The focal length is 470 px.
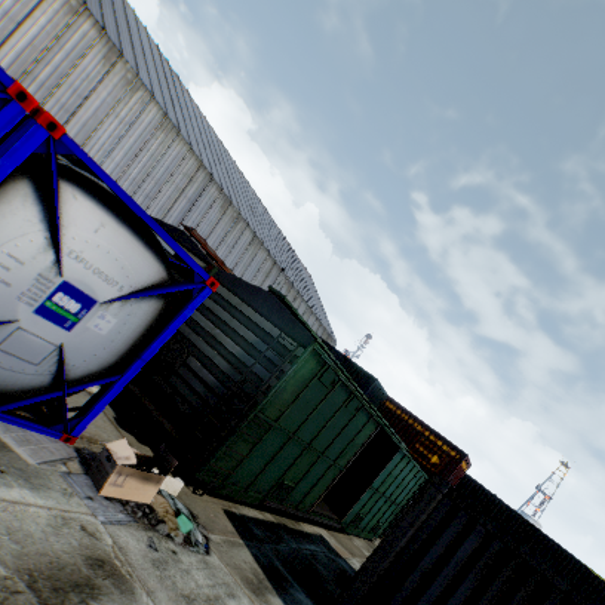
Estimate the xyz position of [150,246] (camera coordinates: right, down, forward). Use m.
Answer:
(-1.91, -0.66, 6.43)

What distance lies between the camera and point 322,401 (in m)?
9.83

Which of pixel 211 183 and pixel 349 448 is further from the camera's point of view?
pixel 211 183

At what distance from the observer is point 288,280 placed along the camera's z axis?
51705 millimetres

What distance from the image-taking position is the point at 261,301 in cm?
975

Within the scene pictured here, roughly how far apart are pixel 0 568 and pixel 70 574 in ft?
2.14

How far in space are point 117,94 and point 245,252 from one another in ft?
53.6

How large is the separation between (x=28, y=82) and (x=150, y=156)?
8122 mm

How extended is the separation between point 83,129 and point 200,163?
9.17 m

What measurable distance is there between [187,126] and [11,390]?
3781cm

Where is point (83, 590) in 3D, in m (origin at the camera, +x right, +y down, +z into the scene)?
(-1.93, 2.57, 4.11)

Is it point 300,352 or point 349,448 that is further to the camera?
point 349,448

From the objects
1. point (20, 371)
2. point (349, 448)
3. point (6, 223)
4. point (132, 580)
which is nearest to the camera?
point (132, 580)

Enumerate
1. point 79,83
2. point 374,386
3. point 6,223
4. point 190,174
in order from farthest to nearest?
point 190,174 > point 79,83 > point 374,386 > point 6,223

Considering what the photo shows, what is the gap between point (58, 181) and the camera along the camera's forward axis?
5.30 m

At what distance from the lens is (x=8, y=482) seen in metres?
4.86

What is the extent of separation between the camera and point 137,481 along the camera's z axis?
6116 mm

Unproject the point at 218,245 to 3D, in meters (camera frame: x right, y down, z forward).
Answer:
(-7.00, -4.58, 42.60)

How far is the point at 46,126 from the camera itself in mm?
4952

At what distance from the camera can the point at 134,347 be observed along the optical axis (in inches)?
274

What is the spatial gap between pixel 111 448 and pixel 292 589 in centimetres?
396

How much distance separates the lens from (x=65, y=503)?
17.2ft

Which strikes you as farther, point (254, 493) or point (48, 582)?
point (254, 493)
